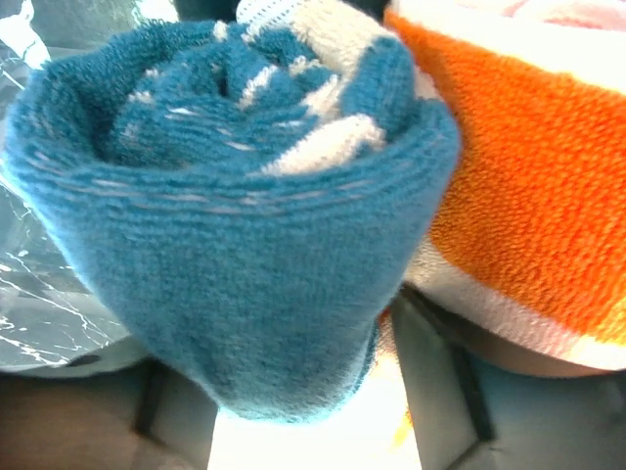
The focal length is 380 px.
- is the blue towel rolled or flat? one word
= rolled
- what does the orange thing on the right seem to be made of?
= fluffy terry cloth
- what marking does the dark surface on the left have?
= it has thin white veins running through it, like marble.
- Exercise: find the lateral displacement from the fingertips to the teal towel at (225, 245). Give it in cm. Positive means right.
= -1.4
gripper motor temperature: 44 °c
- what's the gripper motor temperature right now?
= 44 °c
